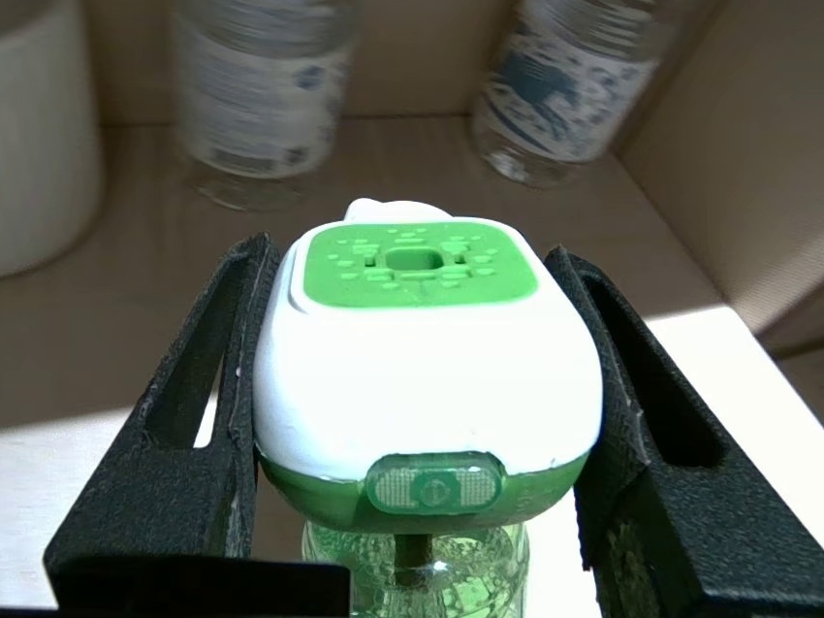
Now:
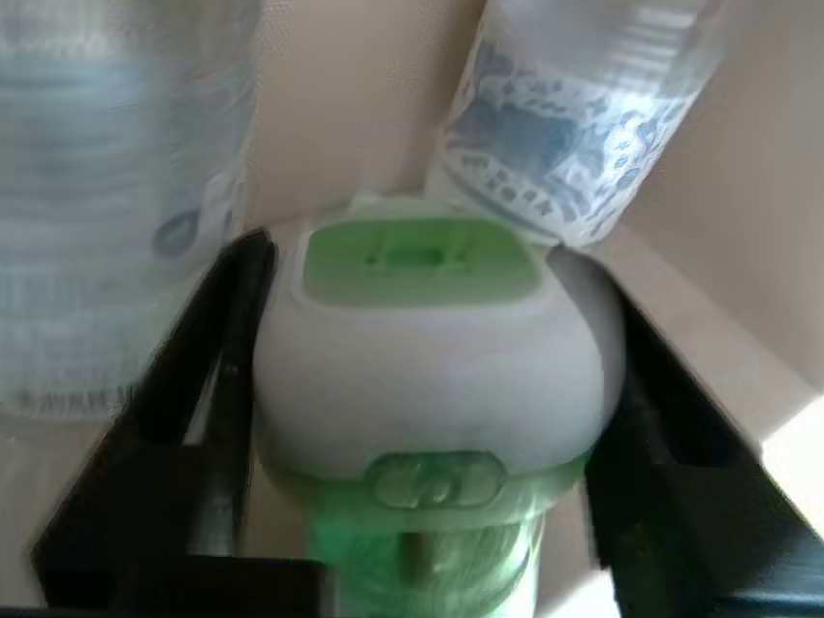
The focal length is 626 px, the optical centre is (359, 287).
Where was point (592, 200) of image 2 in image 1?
[572, 127]
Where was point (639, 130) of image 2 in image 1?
[603, 82]
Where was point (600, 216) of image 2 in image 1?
[581, 141]
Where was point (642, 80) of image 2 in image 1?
[605, 47]
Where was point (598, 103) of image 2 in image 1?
[575, 59]
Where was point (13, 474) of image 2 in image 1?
[198, 213]
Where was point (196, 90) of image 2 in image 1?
[333, 6]
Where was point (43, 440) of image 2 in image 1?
[215, 201]
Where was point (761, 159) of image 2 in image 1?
[709, 122]
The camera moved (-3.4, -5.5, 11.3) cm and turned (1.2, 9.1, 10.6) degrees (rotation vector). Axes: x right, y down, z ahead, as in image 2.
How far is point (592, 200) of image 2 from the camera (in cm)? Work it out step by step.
Same point in image 1: (572, 127)
Lens distortion: small
With the camera's turn undone = (572, 127) rotated by (-1.2, -9.1, -10.6) degrees = (436, 120)
Disparity in x = 436 - 592 = -156 px
Pixels from centre = 436 - 359 = 77 px
Depth = (focal length × move right - pixels from centre × move ahead) / disparity = (626 × (-3.4) - 77 × 11.3) / (-156) = (-2128.4 - 870.1) / (-156) = -2998.5 / (-156) = 19.2 cm
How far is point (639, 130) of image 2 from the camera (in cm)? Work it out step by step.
Same point in image 1: (603, 82)
Lens distortion: small
With the camera's turn undone = (603, 82) rotated by (-1.2, -9.1, -10.6) degrees = (456, 74)
Disparity in x = 456 - 639 = -183 px
Pixels from centre = 456 - 359 = 97 px
Depth = (focal length × move right - pixels from centre × move ahead) / disparity = (626 × (-3.4) - 97 × 11.3) / (-183) = (-2128.4 - 1096.1) / (-183) = -3224.5 / (-183) = 17.6 cm
